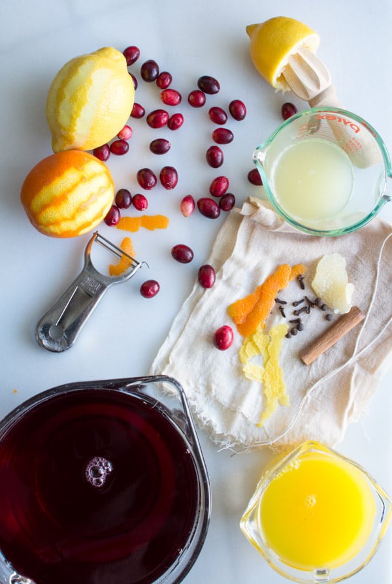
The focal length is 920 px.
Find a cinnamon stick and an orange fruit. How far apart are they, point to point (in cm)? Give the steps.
Cinnamon stick: pixel (332, 335), depth ~ 76.2 cm
Orange fruit: pixel (67, 193), depth ~ 70.9 cm
Offset across the image ~ 23.8 cm
Depth offset = 76.2 - 70.9 = 5.3 cm
Distance = sqrt(offset across the image**2 + depth offset**2) = sqrt(23.8**2 + 5.3**2) = 24.4 cm
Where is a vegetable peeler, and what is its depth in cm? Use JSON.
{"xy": [80, 299], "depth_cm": 76.0}
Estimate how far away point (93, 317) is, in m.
0.77
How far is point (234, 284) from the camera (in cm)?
77.2
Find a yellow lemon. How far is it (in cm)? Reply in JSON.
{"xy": [89, 100], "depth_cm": 71.0}
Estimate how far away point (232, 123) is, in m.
0.79
